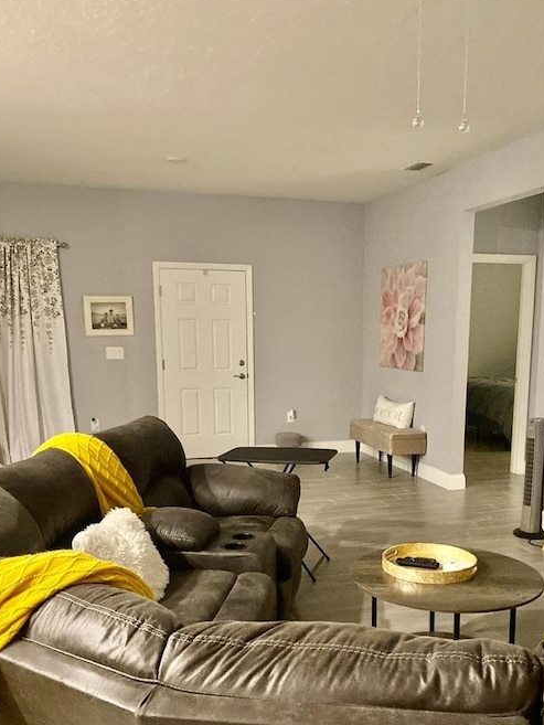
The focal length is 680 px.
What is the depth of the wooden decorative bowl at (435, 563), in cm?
280.7
